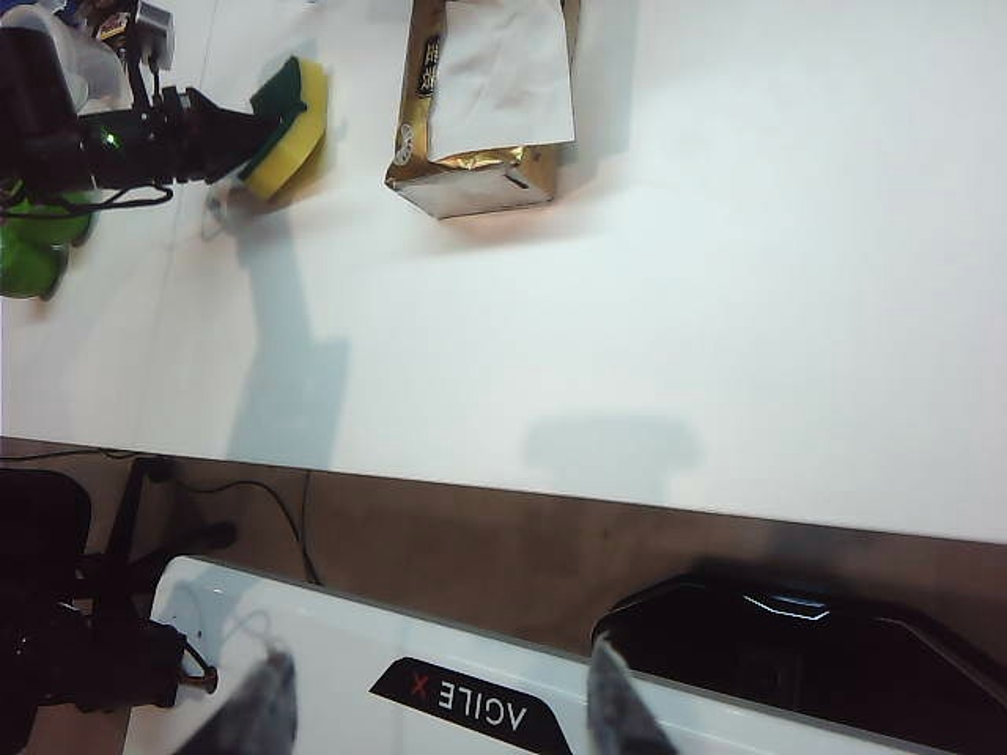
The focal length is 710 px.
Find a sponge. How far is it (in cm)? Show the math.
Pixel: (291, 98)
Edges: (276, 192), (296, 57)
Apparent span = √((296 - 276)² + (192 - 57)²) = 136 px
Real span ≈ 11.1 cm
Depth = focal length · real span / apparent span = 710 · 11.1 / 136 = 57.9 cm
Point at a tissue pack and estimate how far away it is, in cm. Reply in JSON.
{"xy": [488, 180], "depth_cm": 42.0}
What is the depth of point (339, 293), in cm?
54.8
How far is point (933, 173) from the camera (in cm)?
31.7
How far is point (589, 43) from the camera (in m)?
0.446
